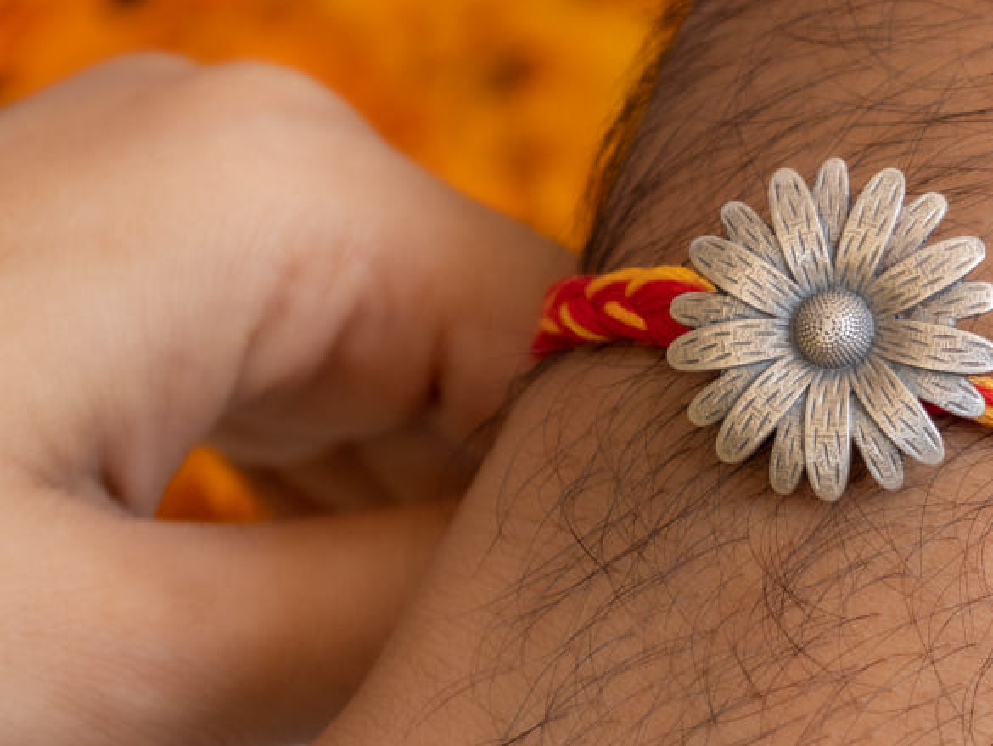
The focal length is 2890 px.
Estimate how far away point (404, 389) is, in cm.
30.3
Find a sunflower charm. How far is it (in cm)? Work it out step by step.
Location: (834, 330)
Endpoints: (774, 486), (900, 174)
Size in pixels = √((900 - 774)² + (486 - 174)²) = 336 px
Physical size ≈ 2.8 cm
Depth = focal length · physical size / size in pixels = 2890 · 2.8 / 336 = 24.1 cm
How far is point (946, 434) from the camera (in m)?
0.241
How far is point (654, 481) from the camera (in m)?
0.246
